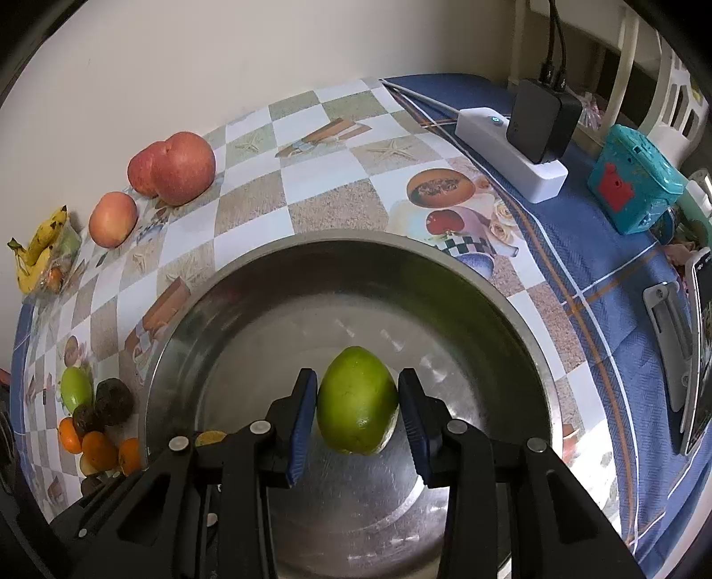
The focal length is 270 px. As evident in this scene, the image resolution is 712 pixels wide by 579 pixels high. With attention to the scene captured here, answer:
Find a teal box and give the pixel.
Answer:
(632, 183)

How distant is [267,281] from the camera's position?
161mm

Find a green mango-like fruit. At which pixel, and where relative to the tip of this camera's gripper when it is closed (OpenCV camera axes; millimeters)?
(356, 401), offset (0, 2, -23)

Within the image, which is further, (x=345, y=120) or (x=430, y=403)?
(x=345, y=120)

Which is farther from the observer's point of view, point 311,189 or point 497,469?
point 311,189

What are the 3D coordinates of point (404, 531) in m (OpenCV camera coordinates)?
(0.027, 0.124, 0.111)

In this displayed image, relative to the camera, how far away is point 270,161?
0.244m

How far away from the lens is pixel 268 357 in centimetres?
16.1

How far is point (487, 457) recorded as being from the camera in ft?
0.198

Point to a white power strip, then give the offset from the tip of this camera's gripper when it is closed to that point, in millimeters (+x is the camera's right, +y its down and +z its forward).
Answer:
[512,152], offset (129, -163, 42)

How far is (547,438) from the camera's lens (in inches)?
3.64

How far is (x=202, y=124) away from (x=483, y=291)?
0.424 metres

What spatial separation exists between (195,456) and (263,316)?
0.114 meters

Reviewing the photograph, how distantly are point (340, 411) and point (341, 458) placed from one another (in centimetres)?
4.9

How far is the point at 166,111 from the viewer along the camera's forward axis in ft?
0.811

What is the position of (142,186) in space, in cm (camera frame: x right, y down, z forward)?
(-26.6, -15.0, 24.2)

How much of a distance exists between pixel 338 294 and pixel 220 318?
0.077 metres

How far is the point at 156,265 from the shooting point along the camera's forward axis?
0.204 m

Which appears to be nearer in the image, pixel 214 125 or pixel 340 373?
pixel 340 373

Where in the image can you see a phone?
[699,356]

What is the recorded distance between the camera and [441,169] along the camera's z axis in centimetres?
18.8

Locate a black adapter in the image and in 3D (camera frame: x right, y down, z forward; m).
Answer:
(541, 120), at (0.136, -0.135, 0.130)
